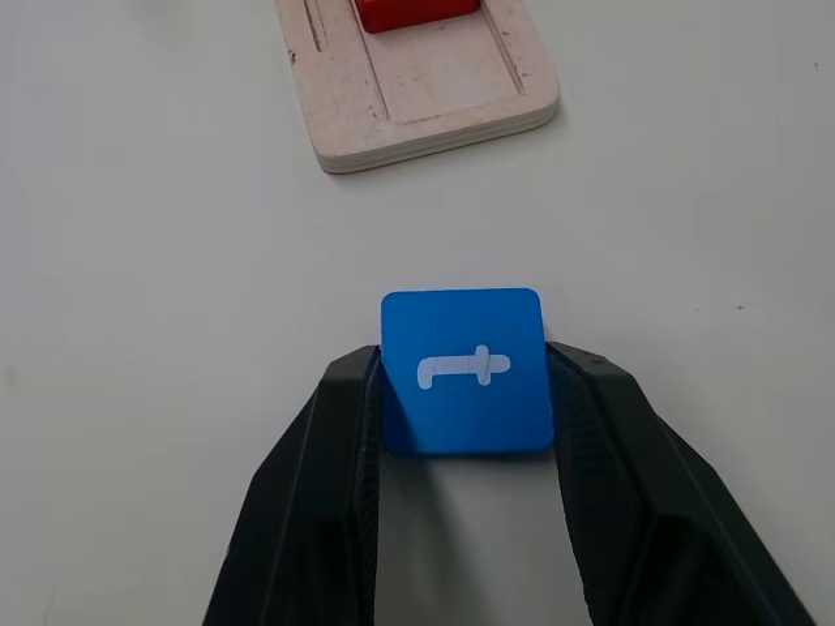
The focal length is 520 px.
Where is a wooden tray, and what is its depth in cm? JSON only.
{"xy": [422, 90], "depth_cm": 12.1}
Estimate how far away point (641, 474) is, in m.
0.061
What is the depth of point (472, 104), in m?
0.119
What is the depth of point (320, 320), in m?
0.108
